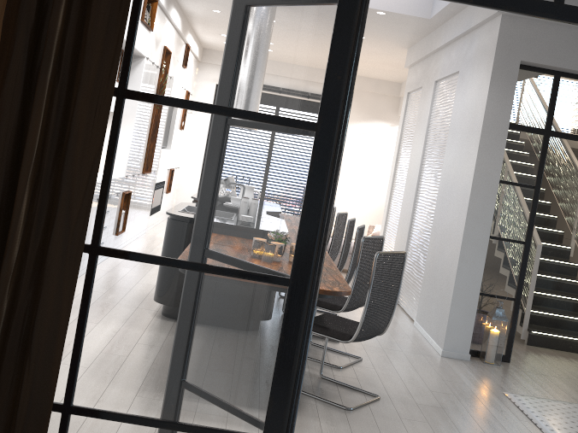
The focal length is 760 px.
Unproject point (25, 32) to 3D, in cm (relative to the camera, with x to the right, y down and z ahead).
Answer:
(-73, -51, 208)

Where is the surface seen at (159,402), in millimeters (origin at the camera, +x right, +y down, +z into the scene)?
(-420, 602, 2508)

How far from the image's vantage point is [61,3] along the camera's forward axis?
6.67 ft

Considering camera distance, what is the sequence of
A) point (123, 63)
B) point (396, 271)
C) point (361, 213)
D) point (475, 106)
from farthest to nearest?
point (361, 213), point (475, 106), point (396, 271), point (123, 63)

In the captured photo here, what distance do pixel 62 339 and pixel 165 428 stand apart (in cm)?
62

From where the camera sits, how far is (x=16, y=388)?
2124 mm

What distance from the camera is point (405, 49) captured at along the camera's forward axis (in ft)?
35.5

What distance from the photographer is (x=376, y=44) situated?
1089cm

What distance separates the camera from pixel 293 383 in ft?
8.21

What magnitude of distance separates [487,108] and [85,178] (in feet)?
17.1

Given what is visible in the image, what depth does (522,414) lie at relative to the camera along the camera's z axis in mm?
5444

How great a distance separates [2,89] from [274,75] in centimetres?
83

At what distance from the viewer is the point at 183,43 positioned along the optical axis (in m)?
2.41

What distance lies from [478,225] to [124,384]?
479 cm

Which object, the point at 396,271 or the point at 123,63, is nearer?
the point at 123,63

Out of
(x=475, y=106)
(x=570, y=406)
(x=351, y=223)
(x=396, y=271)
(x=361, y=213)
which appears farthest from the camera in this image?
(x=361, y=213)

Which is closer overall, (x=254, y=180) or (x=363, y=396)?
(x=254, y=180)

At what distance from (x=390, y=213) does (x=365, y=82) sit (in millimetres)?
4979

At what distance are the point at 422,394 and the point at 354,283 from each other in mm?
925

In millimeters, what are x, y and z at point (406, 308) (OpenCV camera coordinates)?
(1323, 1034, 8619)

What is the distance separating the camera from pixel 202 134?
2.44 m

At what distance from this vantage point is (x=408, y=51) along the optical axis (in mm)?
10780
